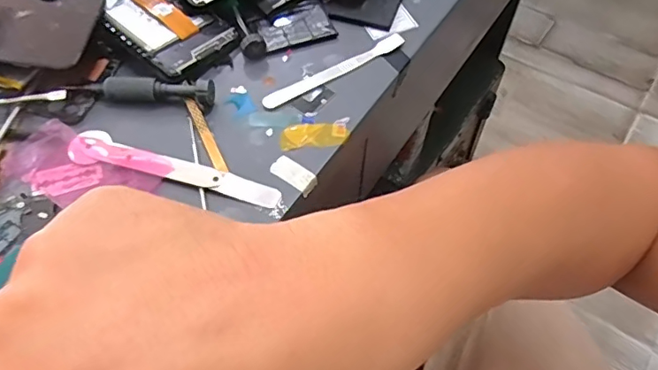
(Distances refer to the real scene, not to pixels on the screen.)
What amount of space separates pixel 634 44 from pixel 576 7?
196 mm

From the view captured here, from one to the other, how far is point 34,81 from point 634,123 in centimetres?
135.6

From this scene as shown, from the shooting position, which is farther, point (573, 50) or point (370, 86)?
point (573, 50)

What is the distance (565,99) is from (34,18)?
1306 mm

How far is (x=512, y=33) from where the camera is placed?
1450 millimetres

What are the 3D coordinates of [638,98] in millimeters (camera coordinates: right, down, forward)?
(801, -223, 1361)

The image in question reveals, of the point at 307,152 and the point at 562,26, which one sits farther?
the point at 562,26

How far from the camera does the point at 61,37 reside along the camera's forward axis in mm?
362

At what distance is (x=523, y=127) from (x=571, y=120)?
0.127 metres

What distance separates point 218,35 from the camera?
38.8 centimetres

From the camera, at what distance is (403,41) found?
0.399 metres

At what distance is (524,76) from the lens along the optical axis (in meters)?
1.407

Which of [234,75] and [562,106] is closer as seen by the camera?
[234,75]

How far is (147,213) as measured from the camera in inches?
6.14

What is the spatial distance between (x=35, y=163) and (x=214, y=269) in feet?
0.809

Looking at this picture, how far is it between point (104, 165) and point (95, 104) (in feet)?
0.177

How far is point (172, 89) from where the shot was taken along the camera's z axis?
0.357 m

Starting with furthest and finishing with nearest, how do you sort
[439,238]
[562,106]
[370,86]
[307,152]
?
1. [562,106]
2. [370,86]
3. [307,152]
4. [439,238]

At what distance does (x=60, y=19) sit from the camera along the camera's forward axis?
0.368 m

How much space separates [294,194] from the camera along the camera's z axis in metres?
0.330

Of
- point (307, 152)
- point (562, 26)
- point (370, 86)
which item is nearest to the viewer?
point (307, 152)

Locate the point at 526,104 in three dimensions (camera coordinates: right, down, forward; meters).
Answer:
(0.513, -0.208, 1.364)

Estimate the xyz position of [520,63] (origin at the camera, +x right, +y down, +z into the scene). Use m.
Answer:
(0.519, -0.329, 1.423)
